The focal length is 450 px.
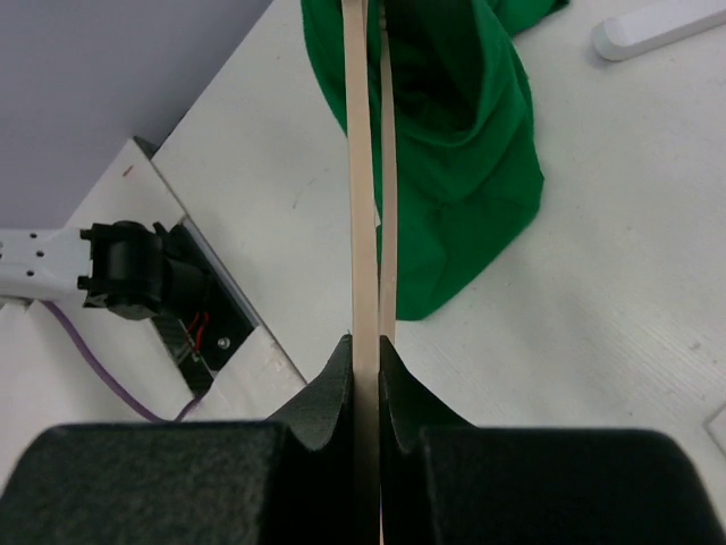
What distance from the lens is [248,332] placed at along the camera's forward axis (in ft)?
1.635

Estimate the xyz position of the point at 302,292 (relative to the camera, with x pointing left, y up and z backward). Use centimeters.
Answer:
(7.6, -1.4, -48.8)

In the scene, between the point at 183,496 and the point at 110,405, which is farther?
the point at 110,405

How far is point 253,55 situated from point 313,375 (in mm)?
439

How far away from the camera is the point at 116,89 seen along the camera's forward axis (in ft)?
1.989

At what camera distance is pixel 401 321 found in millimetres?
431

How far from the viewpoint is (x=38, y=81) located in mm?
545

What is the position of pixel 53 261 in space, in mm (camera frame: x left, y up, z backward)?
(273, 15, -378)

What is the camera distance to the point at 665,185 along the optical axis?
0.356 meters

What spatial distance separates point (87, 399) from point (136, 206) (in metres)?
0.273

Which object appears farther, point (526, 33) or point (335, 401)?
point (526, 33)

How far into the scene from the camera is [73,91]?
576mm

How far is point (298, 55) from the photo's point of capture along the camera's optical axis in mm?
564

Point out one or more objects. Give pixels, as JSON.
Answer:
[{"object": "light tan wooden clothes hanger", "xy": [362, 170]}]

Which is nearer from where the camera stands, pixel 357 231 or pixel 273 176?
pixel 357 231

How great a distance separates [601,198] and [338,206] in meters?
0.259

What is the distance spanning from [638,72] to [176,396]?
584 mm

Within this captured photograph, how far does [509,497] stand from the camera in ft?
0.101
